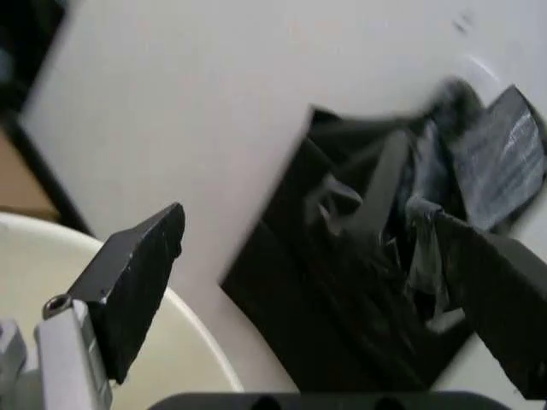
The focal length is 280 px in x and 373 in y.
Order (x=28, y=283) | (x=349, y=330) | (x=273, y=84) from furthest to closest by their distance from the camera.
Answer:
(x=273, y=84) → (x=349, y=330) → (x=28, y=283)

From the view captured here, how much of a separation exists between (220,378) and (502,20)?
0.511 metres

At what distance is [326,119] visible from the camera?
16.94 inches

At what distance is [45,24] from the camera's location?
694mm

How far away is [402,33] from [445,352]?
0.353 metres

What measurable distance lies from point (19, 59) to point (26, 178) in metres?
0.294

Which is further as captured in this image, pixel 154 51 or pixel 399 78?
pixel 154 51

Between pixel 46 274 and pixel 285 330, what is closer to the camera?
pixel 46 274

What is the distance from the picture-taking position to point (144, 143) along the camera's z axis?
1.861ft

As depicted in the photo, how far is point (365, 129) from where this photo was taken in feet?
1.354

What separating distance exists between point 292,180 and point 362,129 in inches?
4.68

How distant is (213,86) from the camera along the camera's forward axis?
52.7 cm

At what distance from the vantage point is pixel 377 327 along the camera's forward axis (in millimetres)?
384

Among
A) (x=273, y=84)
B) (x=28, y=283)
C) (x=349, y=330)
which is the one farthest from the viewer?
(x=273, y=84)

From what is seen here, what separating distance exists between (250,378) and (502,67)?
20.54 inches

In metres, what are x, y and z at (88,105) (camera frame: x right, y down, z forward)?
(-0.412, -0.168, 0.619)

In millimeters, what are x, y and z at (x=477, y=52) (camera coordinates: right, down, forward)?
(299, -166, 400)

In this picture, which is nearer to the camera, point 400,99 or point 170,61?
point 400,99

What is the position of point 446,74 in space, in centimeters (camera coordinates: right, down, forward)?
(26.1, -14.6, 41.1)

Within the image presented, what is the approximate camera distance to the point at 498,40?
15.48 inches

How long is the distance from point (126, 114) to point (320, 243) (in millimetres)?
456

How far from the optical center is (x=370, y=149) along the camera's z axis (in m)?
0.407

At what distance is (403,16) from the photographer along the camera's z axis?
43.4cm
